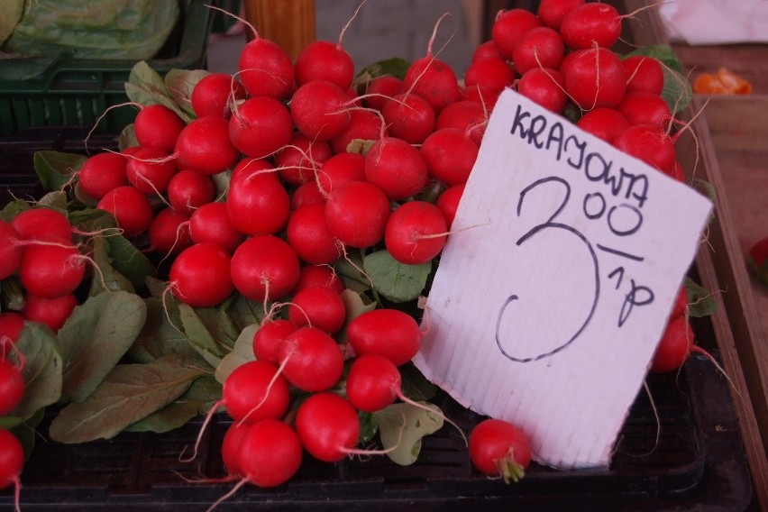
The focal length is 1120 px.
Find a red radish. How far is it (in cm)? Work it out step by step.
Location: (385, 334)
Opposite edges: (347, 328), (420, 340)
Apparent size = sqrt((420 - 347)^2 + (340 - 328)^2) = 74 px
True size ≈ 3.2 cm
Depth = focal length * true size / apparent size = 1120 * 3.2 / 74 = 48.4 cm
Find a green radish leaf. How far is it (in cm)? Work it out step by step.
Location: (124, 399)
Opposite edges: (50, 437), (196, 367)
Apparent size = sqrt((196 - 50)^2 + (437 - 367)^2) = 162 px
True size ≈ 7.3 cm
Depth = focal length * true size / apparent size = 1120 * 7.3 / 162 = 50.5 cm
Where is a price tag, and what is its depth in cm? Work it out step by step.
Location: (557, 281)
Opposite edges: (535, 460), (576, 127)
Apparent size = sqrt((576 - 535)^2 + (460 - 127)^2) = 336 px
True size ≈ 14.1 cm
Depth = focal length * true size / apparent size = 1120 * 14.1 / 336 = 47.0 cm
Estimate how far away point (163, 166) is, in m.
0.568
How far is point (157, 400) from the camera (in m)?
0.504
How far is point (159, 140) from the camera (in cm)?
58.0
